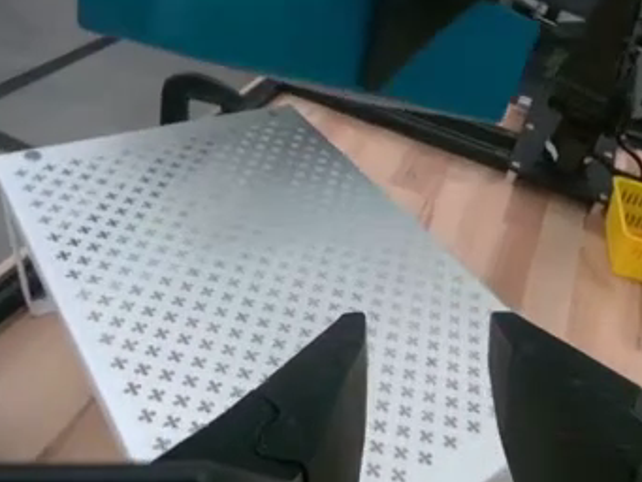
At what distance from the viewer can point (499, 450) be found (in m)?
0.28

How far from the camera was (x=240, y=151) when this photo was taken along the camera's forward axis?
0.44m

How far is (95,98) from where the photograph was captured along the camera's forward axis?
2.30 meters

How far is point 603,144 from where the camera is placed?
756 millimetres

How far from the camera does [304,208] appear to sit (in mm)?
400

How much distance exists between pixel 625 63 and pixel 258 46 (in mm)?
456

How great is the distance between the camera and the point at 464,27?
0.34 meters

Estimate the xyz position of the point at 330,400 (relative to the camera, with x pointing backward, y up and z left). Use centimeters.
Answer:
(-7.2, -1.9, -0.1)

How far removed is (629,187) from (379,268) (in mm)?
426

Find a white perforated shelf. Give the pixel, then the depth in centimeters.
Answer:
(243, 279), 34.6 centimeters

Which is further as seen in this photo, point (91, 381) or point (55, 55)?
point (55, 55)

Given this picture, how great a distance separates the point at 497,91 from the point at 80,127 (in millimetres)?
2021

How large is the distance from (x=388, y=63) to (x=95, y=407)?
0.30 m

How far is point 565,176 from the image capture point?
27.41 inches

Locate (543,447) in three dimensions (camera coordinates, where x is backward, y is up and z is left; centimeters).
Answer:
(-7.9, -2.7, -3.0)

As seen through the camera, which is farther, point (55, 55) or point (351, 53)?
point (55, 55)

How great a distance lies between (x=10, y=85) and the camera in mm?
2286

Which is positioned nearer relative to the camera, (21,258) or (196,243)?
(196,243)
